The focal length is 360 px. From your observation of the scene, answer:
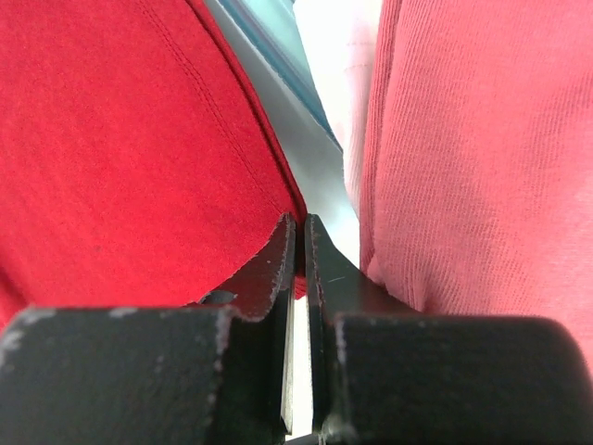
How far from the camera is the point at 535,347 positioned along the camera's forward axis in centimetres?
3.8

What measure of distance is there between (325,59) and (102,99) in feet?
0.57

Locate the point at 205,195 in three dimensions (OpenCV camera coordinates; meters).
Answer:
(-0.054, -0.017, 0.207)

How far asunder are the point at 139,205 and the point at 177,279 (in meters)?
0.05

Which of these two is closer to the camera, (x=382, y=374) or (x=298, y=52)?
(x=382, y=374)

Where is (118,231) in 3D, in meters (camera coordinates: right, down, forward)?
(-0.121, 0.004, 0.238)

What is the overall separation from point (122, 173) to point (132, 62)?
66mm

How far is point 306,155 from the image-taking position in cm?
17.2

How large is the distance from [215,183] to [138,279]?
9.8 cm

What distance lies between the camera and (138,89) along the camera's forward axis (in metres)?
0.20

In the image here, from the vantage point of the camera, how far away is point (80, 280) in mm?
259

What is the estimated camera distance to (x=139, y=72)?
19.7cm

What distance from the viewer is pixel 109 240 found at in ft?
0.80

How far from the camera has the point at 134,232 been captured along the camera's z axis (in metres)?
0.23

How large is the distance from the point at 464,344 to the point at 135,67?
0.707ft

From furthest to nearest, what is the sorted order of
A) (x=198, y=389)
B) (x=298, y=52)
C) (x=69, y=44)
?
(x=69, y=44)
(x=298, y=52)
(x=198, y=389)

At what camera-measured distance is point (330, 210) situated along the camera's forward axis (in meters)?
0.18

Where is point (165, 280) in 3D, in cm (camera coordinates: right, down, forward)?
(-8.9, 3.6, 23.7)

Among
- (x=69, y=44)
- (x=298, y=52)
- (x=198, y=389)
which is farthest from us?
(x=69, y=44)

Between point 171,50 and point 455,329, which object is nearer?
point 455,329

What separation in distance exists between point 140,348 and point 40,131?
25.6cm

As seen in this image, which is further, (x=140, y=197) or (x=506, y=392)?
(x=140, y=197)

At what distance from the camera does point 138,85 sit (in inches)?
7.88
